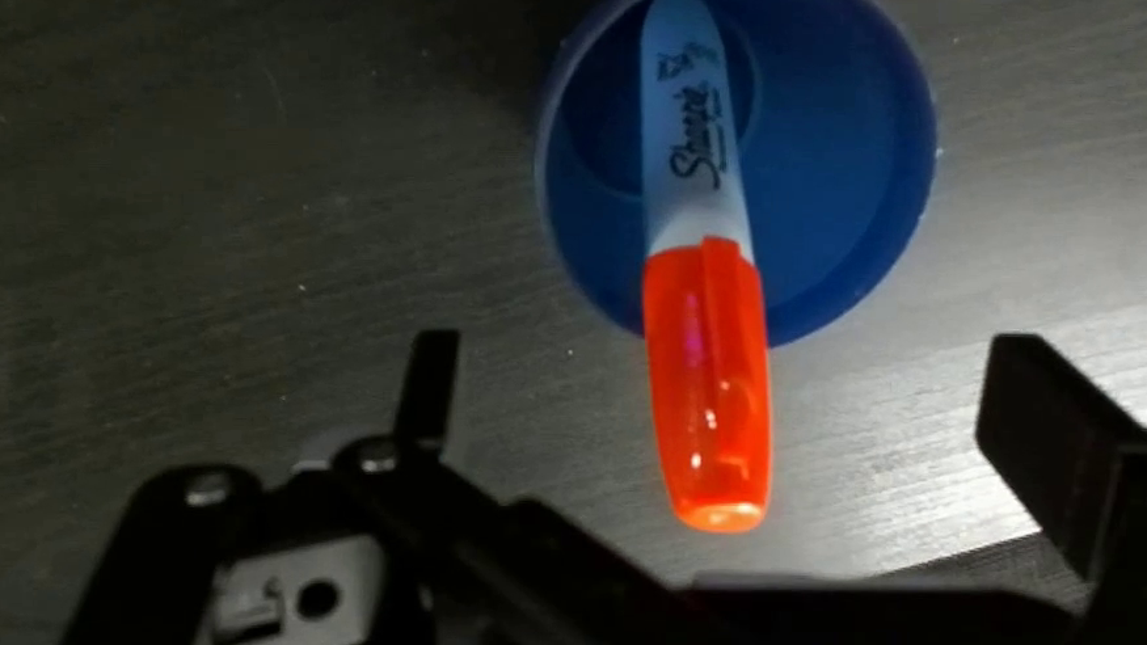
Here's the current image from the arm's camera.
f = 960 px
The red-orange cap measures 20 millimeters across.
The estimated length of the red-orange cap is 50 millimeters.
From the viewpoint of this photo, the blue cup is 210 millimeters away.
